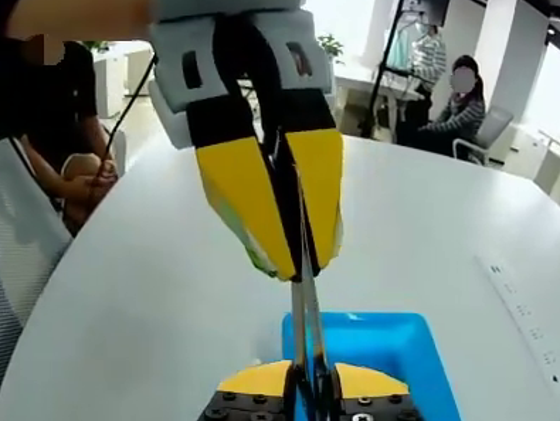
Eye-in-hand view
[request] The point at (x=424, y=308) from the point at (x=522, y=365), distance?
(1) 7.6 centimetres
(2) 14.7 centimetres
(3) 28.7 centimetres
(4) 3.9 centimetres
[reply] 2
[request] Please determine whether the point at (x=475, y=16) is closer to the camera than the point at (x=82, y=257).
(1) No
(2) Yes
[reply] 1
[request] How far are the point at (x=519, y=236) and the point at (x=136, y=133) from each other?
(1) 285.4 centimetres
(2) 109.6 centimetres
(3) 460.5 centimetres
(4) 176.9 centimetres
[reply] 1
[request] What's the camera depth reading for the point at (x=519, y=236)?
(1) 21.3 centimetres
(2) 45.8 centimetres
[reply] 2
[request] Camera distance of the point at (x=136, y=133)?
(1) 251.6 centimetres
(2) 142.8 centimetres
(3) 443.5 centimetres
(4) 81.0 centimetres
[reply] 1
[request] Of the point at (x=305, y=156) and the point at (x=424, y=308), which has the smaller depth?
(1) the point at (x=424, y=308)
(2) the point at (x=305, y=156)
[reply] 2
[request] Distance of the point at (x=522, y=365) from the lens?
(1) 35.0 centimetres
(2) 22.2 centimetres
[reply] 2
[request] The point at (x=305, y=156) from the point at (x=82, y=257), distance?
(1) 15.5 centimetres
(2) 32.3 centimetres
(3) 7.5 centimetres
[reply] 2
